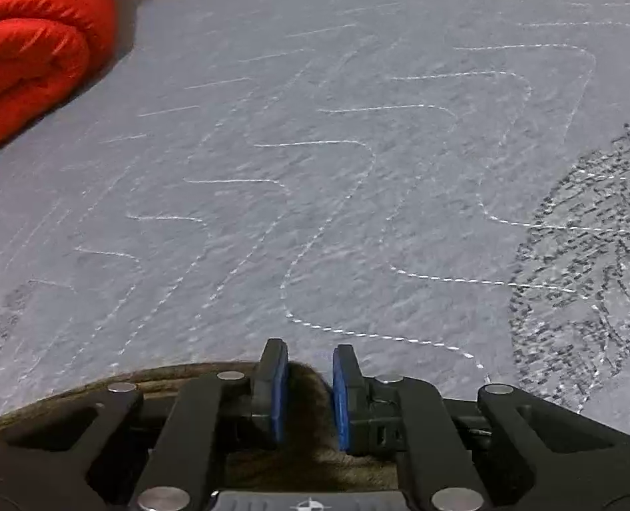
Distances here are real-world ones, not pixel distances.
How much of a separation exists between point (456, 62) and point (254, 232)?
0.596 feet

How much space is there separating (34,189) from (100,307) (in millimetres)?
261

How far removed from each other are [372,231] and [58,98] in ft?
1.930

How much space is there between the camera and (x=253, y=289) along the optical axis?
258mm

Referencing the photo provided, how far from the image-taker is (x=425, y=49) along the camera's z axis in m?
0.340

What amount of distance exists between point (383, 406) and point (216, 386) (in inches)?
1.31

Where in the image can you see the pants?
(182, 379)

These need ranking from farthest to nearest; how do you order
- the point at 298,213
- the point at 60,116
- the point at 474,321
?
the point at 60,116 → the point at 298,213 → the point at 474,321

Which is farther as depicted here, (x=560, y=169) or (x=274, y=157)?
(x=274, y=157)

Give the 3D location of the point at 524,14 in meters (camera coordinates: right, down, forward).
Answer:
(0.160, -0.183, 0.323)

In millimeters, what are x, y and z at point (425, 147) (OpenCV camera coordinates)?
(63, -61, 274)

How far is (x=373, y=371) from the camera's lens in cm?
20.2

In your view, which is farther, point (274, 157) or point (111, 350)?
point (274, 157)

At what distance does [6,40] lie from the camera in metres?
0.520

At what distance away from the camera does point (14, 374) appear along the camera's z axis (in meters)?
0.295

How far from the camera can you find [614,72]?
0.816ft

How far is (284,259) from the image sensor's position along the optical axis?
0.863 feet

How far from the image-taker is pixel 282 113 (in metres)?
0.356
